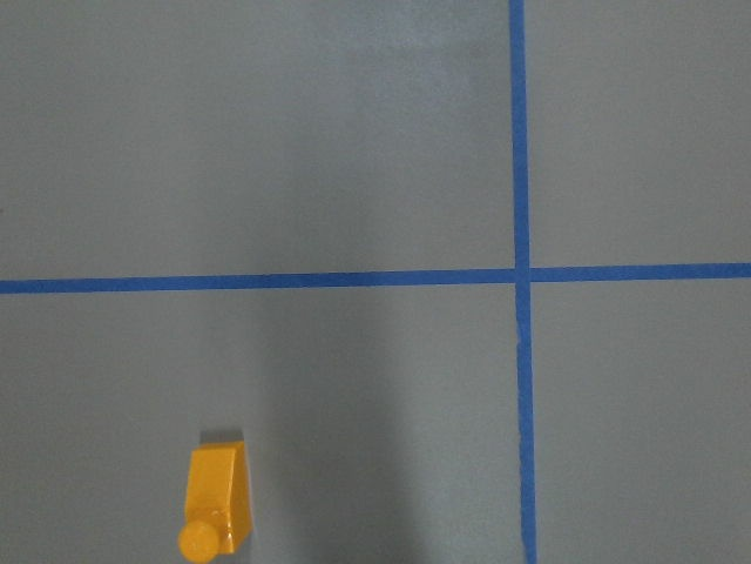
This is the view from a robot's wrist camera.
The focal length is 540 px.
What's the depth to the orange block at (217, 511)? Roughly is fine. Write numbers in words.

thirty-five centimetres

